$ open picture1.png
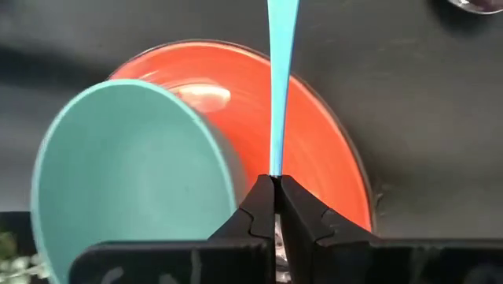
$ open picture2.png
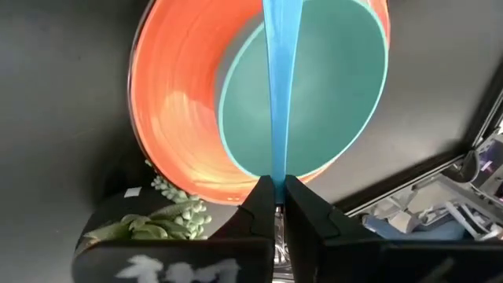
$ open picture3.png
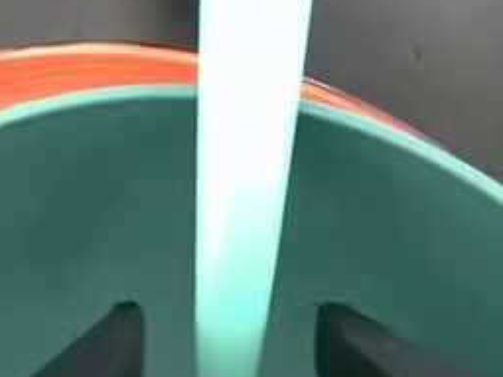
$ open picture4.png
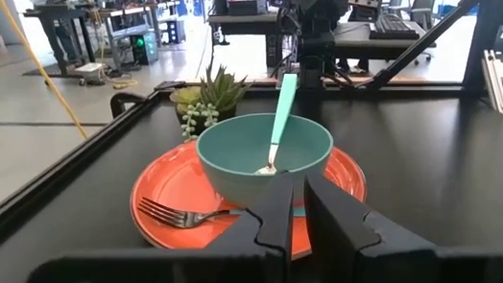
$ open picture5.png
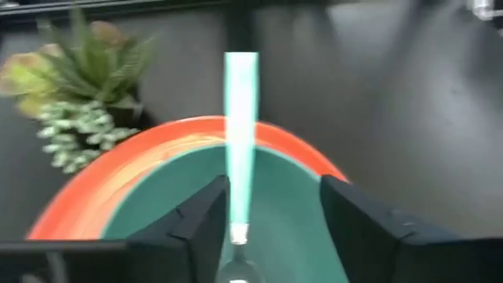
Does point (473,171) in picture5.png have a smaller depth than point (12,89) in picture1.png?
yes

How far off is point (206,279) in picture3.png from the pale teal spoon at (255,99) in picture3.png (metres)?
0.028 m

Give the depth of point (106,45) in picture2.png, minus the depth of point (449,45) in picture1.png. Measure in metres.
0.032 m

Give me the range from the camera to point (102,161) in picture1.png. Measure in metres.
0.189 m

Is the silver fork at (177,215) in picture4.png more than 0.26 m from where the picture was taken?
yes

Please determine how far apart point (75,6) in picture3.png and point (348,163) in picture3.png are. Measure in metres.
0.159 m

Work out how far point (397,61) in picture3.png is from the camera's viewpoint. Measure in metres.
0.237 m

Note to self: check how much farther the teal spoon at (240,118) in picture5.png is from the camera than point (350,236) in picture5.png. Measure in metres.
0.081 m

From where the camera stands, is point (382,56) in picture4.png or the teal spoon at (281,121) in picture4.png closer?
the teal spoon at (281,121) in picture4.png

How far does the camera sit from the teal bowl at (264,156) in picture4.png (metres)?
0.415 m

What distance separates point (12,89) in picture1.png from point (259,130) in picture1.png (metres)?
0.326 m

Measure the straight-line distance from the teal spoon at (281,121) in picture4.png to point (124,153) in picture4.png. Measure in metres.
0.277 m

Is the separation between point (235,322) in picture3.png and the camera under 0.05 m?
no

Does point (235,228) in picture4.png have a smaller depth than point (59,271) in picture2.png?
yes

